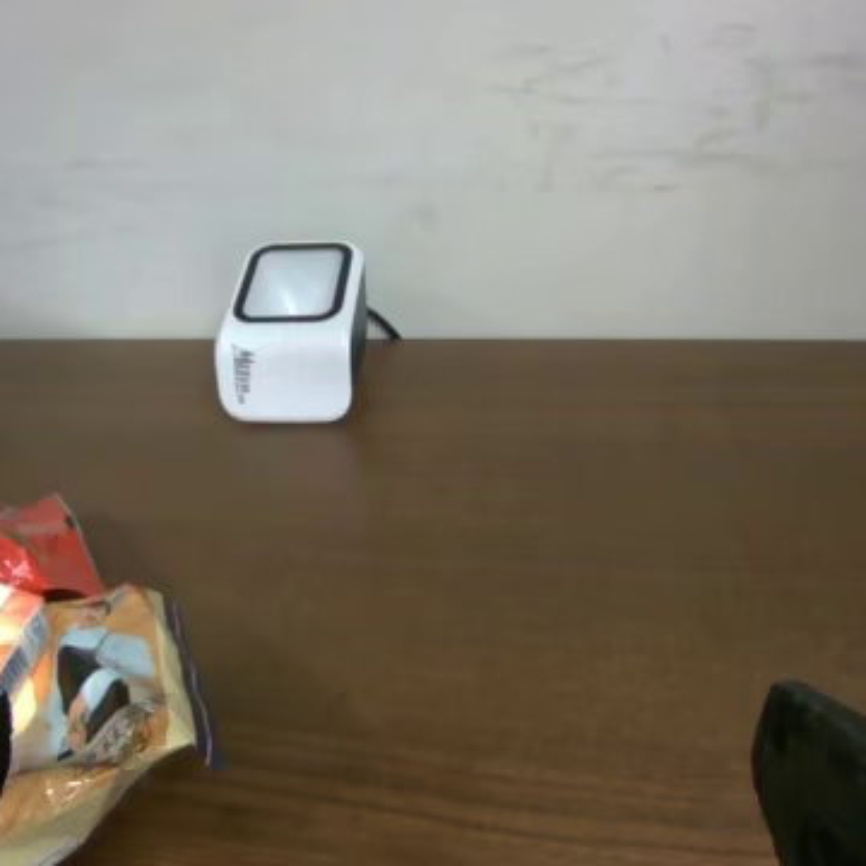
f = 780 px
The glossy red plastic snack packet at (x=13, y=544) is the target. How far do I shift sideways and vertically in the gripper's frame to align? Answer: It's 15.9cm to the left and 11.4cm down.
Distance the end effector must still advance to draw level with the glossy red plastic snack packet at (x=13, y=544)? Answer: I'd say 21.3cm.
